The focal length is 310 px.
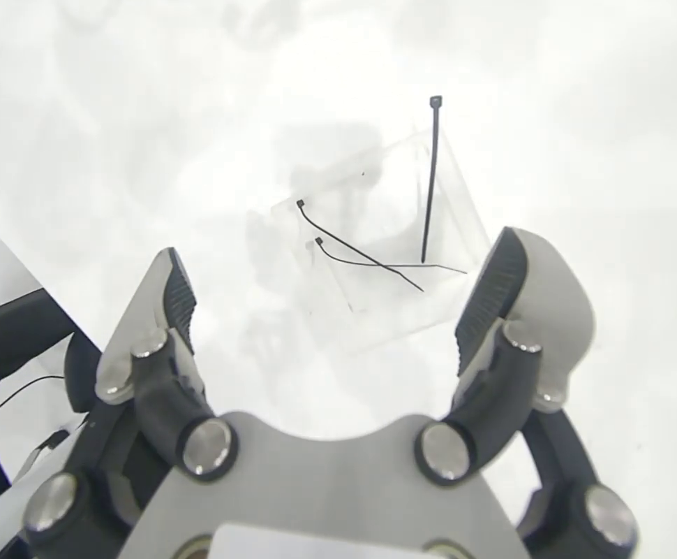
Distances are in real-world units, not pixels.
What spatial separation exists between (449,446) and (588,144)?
18.5 cm

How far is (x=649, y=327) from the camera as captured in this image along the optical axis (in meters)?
0.19

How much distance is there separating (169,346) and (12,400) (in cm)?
179.6

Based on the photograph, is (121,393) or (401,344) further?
(401,344)

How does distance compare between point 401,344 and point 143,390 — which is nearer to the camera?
point 143,390

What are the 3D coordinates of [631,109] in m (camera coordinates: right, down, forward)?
(0.153, -0.090, 0.155)

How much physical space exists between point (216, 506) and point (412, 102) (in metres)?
0.19

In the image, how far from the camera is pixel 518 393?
6.9 cm

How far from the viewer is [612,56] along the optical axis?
0.483 ft

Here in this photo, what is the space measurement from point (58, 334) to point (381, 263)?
84.6 cm

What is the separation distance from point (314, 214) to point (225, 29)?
0.407 feet

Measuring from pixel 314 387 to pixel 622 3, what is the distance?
11.16 inches

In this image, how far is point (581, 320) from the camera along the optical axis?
7.8cm

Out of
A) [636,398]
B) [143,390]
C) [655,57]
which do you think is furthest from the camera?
[636,398]

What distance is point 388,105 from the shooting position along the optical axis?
0.17 metres

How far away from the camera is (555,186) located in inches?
6.80

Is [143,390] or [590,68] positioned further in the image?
[590,68]

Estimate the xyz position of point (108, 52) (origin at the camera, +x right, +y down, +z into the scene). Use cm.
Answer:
(-14.8, -14.6, 17.3)

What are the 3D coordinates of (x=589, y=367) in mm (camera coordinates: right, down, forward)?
(153, 51, 208)

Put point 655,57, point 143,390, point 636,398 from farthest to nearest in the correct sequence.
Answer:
point 636,398, point 655,57, point 143,390

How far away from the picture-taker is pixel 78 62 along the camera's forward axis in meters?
0.18

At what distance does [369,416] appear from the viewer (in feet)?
0.79

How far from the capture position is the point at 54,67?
17.9 centimetres
